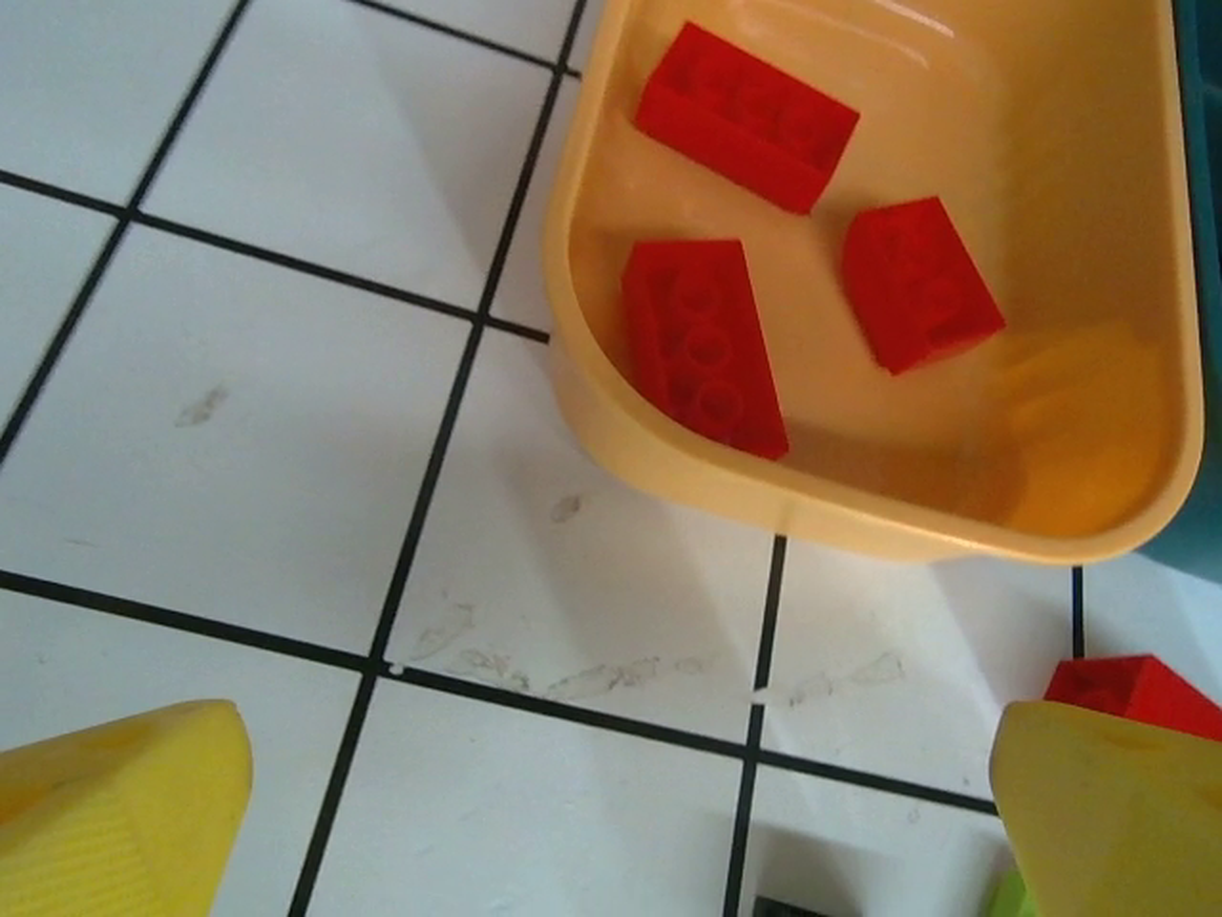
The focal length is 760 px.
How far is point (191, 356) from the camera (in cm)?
19.8
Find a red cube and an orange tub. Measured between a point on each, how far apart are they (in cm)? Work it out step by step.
Red cube: pixel (722, 106), depth ~ 23.1 cm
Orange tub: pixel (1045, 444), depth ~ 21.5 cm
Difference in the image plane ~ 13.8 cm
Depth difference = 23.1 - 21.5 = 1.6 cm
Straight-line distance = sqrt(difference in the image plane**2 + depth difference**2) = sqrt(13.8**2 + 1.6**2) = 13.9 cm
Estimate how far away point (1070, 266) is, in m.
0.228
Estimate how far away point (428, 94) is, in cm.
23.9
